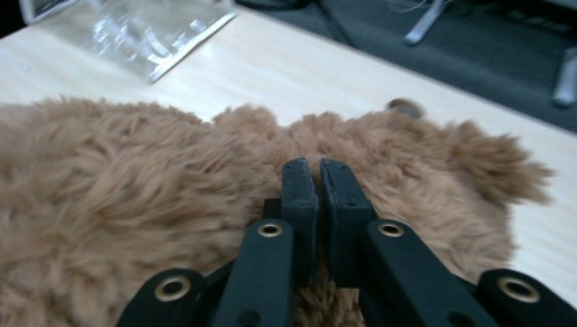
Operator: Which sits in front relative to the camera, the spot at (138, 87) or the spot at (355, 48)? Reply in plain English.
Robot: The spot at (138, 87), it seems.
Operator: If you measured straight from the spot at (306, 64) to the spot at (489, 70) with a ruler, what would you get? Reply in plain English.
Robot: It's about 1.50 metres.
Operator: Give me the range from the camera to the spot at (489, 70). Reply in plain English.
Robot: Depth: 1.50 metres.
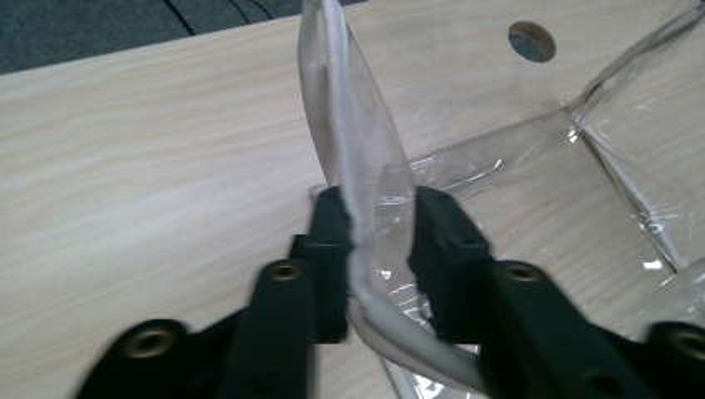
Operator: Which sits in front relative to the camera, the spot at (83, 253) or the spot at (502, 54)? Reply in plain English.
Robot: The spot at (83, 253), it seems.
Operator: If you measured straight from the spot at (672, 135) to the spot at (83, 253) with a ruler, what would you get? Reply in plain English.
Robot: It's about 0.49 metres.
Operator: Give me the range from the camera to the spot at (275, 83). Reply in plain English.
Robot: Depth: 0.28 metres.
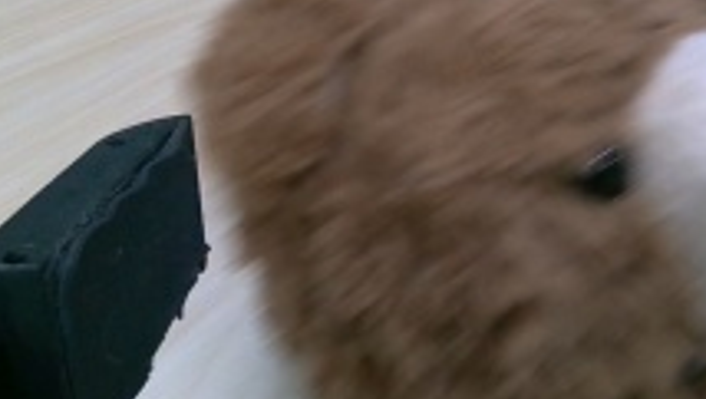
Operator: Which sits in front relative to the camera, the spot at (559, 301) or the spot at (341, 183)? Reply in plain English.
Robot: The spot at (559, 301), it seems.
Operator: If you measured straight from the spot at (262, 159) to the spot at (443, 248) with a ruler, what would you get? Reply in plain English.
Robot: It's about 0.05 metres.
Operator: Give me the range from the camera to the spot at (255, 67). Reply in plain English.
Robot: Depth: 0.15 metres.
